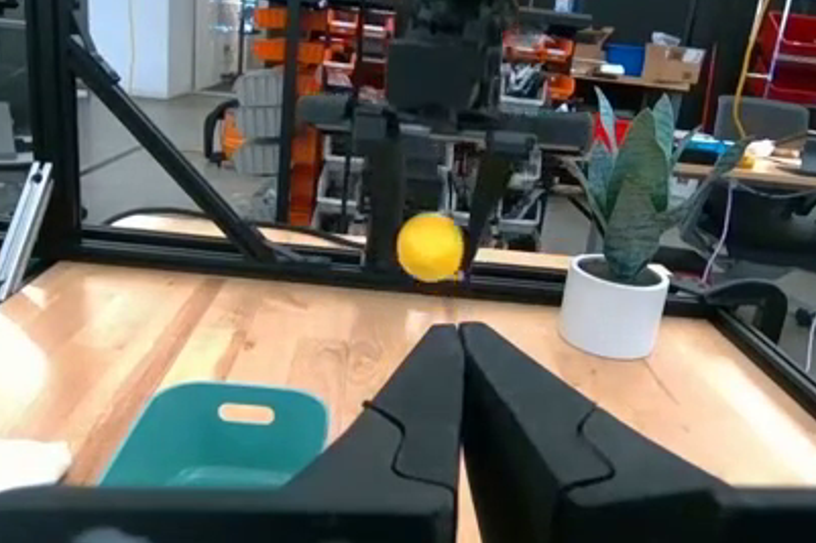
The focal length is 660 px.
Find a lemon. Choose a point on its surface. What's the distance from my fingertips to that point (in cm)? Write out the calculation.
Where the fingertips would meet: at (456, 350), depth ~ 10.9 cm
Lemon: at (432, 249), depth ~ 39.8 cm
Forward = object depth - fingertip depth = 39.8 - 10.9 = 28.9 cm
Right of the fingertips ~ 1.4 cm
Down from the fingertips ~ -1.2 cm
Straight-line distance = sqrt(forward**2 + right**2 + down**2) = sqrt(28.9**2 + 1.4**2 + (-1.2)**2) = 29.0 cm
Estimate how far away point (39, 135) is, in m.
0.662
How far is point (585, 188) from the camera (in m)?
0.602
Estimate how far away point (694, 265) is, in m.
2.707
